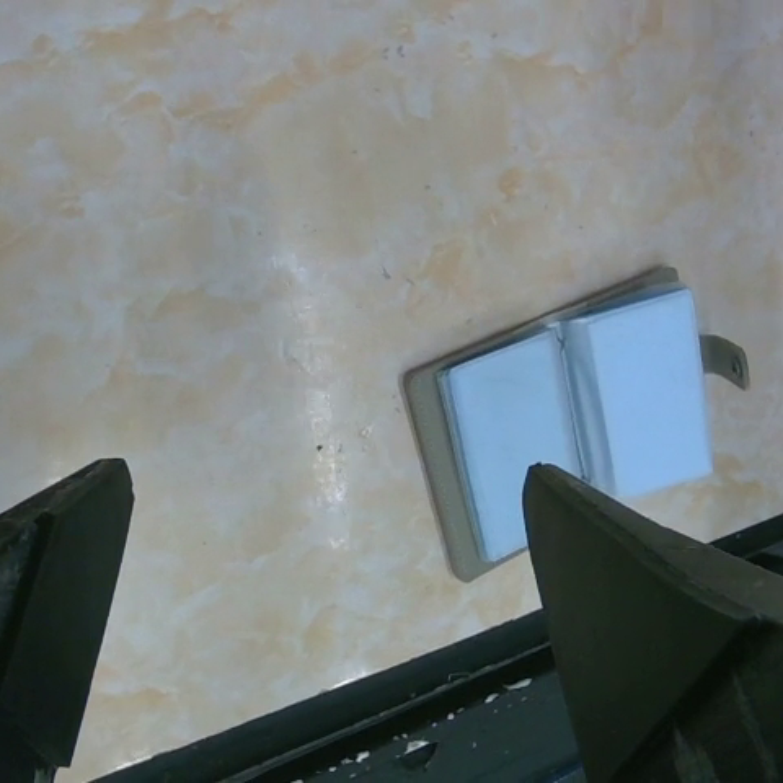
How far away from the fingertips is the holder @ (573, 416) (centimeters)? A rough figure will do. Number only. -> 21
